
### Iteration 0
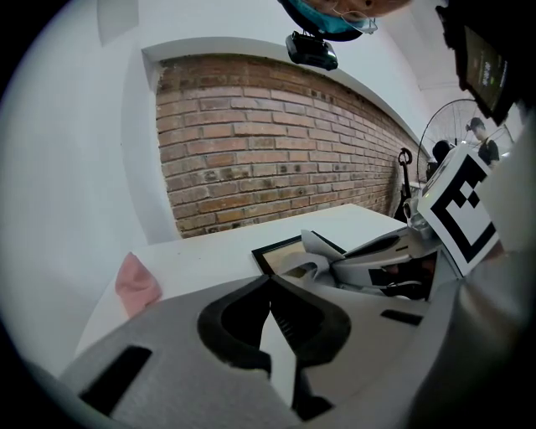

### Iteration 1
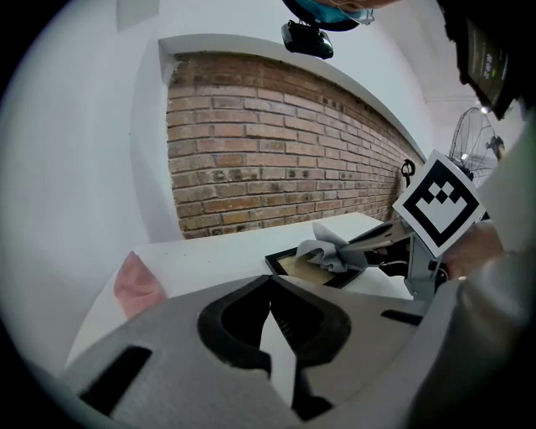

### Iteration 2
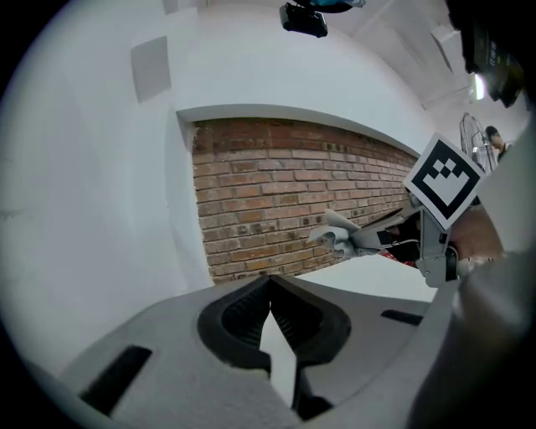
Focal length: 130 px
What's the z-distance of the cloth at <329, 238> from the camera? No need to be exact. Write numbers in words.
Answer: two hundred millimetres
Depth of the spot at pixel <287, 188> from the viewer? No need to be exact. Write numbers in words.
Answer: six hundred five millimetres
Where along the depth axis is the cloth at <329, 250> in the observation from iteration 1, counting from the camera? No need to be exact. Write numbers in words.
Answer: one hundred eighty-five millimetres
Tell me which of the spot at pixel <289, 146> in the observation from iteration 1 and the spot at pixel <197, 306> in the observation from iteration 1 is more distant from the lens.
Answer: the spot at pixel <289, 146> in the observation from iteration 1
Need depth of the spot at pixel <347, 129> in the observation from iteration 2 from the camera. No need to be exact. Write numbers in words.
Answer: six hundred seventy-nine millimetres
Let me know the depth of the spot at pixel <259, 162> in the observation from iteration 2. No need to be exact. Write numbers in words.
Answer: five hundred sixty-nine millimetres
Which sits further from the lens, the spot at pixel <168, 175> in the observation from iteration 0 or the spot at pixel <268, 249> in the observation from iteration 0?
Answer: the spot at pixel <168, 175> in the observation from iteration 0
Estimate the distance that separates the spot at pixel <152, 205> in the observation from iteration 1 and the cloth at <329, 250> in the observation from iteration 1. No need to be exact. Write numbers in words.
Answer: four hundred fifty-eight millimetres
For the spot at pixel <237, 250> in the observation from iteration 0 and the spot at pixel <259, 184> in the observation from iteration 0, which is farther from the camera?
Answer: the spot at pixel <259, 184> in the observation from iteration 0
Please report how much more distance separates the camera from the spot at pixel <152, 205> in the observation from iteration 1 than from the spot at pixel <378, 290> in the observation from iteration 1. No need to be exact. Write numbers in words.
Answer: one hundred forty-three millimetres
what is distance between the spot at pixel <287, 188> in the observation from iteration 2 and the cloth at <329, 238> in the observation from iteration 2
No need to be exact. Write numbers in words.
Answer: four hundred forty millimetres
